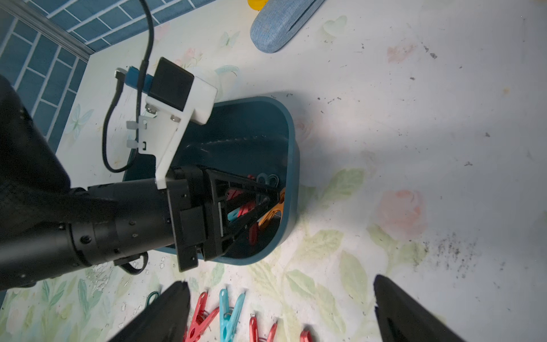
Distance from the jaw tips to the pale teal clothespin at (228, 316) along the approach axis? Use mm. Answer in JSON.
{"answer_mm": 74}
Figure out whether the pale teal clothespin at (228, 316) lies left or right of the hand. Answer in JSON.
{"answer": "left"}
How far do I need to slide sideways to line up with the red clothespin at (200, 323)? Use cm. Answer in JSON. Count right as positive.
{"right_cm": -9.5}
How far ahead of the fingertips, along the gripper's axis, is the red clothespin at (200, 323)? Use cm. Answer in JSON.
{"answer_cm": 7.4}
